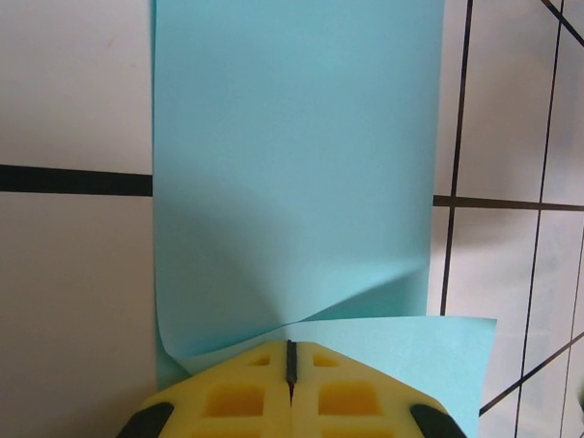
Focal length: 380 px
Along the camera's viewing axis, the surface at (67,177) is 62 mm out.
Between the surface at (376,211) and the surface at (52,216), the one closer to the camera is the surface at (52,216).
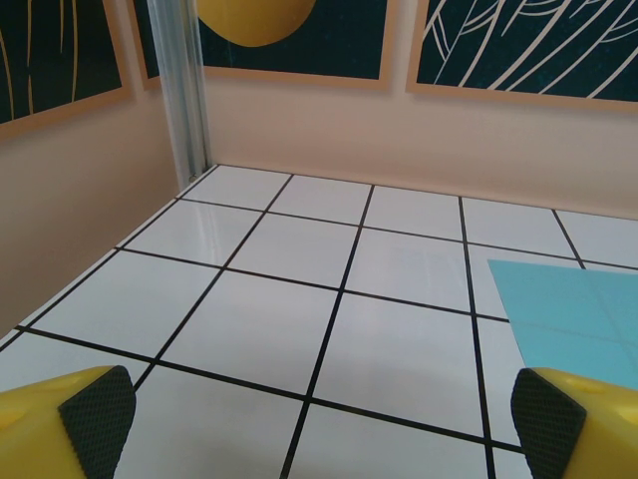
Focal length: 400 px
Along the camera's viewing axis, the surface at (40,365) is 240 mm out.
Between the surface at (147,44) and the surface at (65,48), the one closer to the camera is the surface at (65,48).
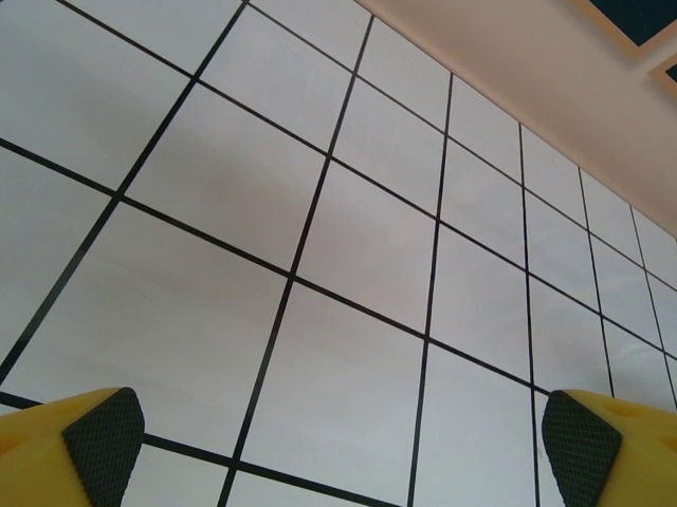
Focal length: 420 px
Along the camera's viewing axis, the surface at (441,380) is 264 mm out.
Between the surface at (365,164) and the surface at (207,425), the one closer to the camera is the surface at (207,425).
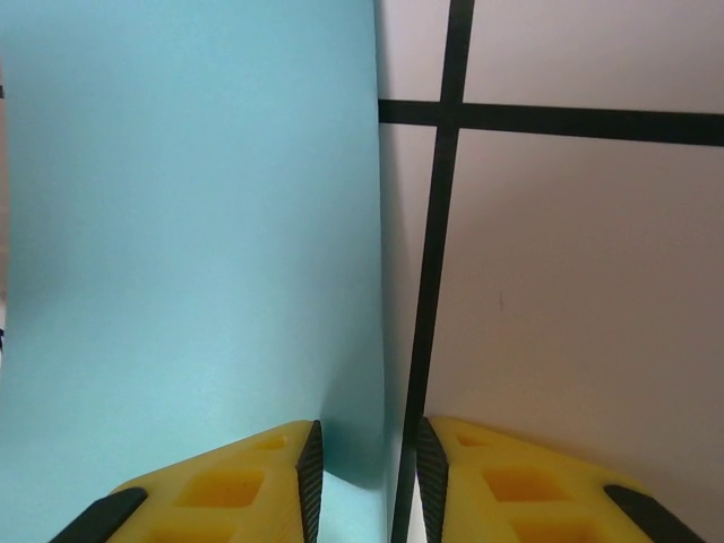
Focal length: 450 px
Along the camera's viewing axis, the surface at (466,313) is 81 mm out.
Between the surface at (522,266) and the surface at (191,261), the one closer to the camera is the surface at (522,266).
